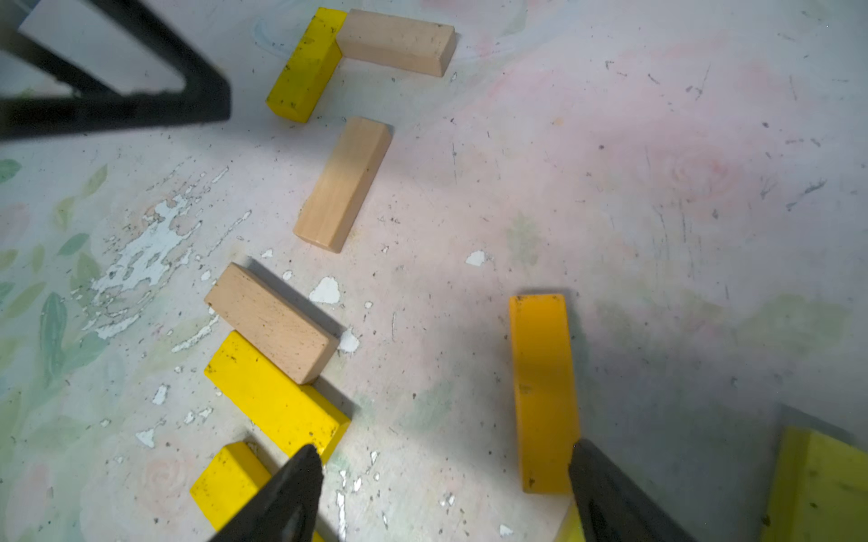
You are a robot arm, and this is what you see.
Straight-line range from the fingertips to the orange block seen at (545, 394): 3.2 in.
